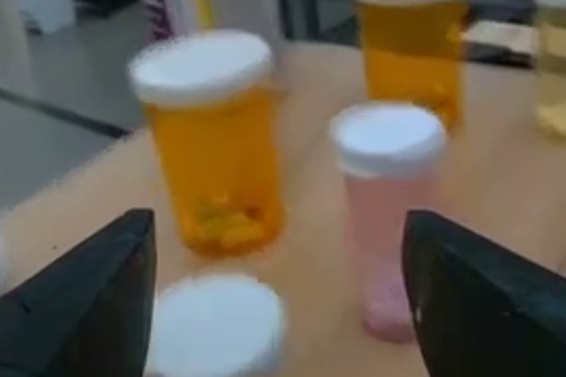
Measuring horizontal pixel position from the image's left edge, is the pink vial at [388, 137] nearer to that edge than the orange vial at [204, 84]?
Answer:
No
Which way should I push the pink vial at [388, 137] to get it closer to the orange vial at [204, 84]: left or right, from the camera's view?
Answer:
Left
